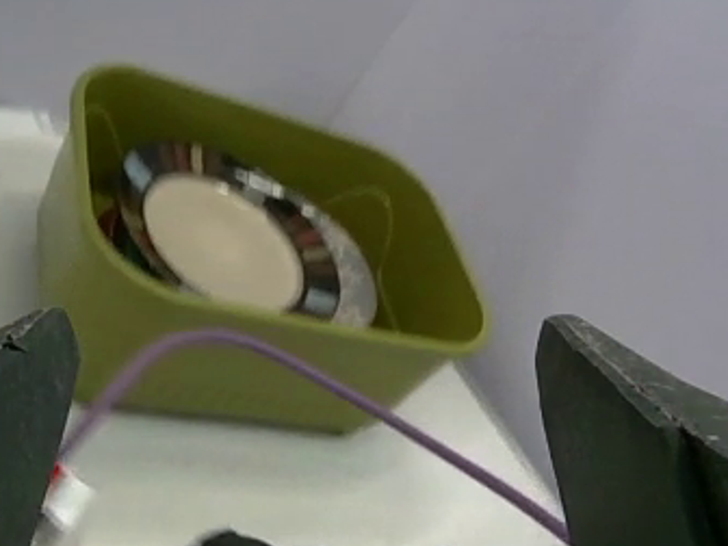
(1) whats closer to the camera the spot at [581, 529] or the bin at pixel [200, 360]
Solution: The spot at [581, 529]
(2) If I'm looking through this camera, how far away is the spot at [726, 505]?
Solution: ~7.8 cm
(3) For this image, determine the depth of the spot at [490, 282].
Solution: ~102.8 cm
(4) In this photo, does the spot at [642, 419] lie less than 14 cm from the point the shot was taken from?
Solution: Yes
